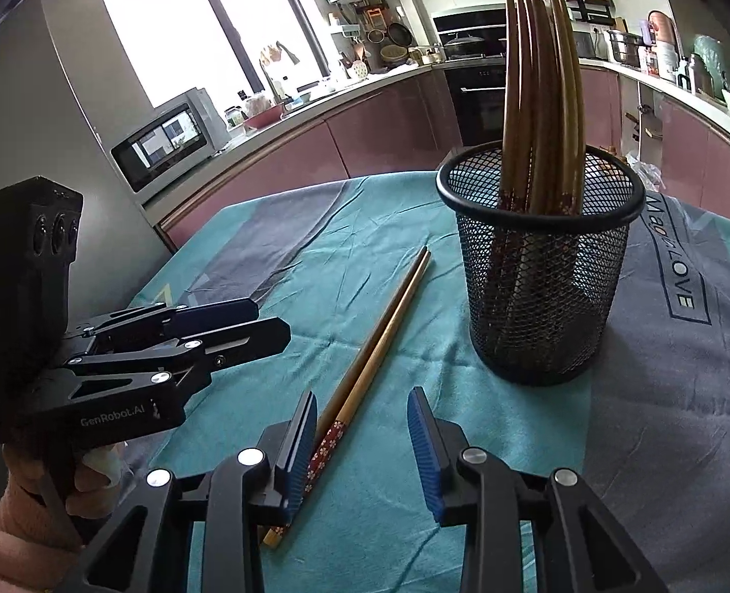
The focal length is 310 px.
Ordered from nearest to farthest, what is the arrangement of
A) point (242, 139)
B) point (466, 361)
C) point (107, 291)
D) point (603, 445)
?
point (603, 445) < point (466, 361) < point (107, 291) < point (242, 139)

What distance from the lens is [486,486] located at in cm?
6.0

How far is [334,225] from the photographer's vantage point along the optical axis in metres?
0.32

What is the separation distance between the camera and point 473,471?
6.6 centimetres

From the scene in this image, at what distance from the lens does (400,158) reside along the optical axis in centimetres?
149.6

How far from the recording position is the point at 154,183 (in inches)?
27.85

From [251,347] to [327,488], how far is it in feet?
0.25

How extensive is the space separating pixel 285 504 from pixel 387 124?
159.7 centimetres

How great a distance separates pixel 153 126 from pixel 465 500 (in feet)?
3.32

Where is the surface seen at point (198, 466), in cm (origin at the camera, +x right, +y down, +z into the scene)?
(-10.8, 10.7, 15.8)

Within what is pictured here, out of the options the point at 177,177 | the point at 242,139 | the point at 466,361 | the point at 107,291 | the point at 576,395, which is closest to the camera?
the point at 576,395

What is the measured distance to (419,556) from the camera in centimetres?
9.4

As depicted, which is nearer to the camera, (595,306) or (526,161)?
(595,306)

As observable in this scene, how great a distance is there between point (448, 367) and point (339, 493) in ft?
0.28

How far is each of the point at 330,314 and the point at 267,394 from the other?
7.3cm

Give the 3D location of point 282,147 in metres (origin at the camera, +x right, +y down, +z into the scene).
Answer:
(-0.249, -0.462, 0.858)

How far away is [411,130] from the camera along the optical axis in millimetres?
1587

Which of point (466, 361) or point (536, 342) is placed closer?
point (536, 342)

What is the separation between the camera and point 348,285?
0.791 ft

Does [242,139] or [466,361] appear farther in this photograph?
[242,139]

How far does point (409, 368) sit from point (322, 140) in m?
1.04

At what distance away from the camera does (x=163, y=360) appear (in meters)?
0.10

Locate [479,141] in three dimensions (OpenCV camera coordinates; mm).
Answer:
(834, -1150, 1987)
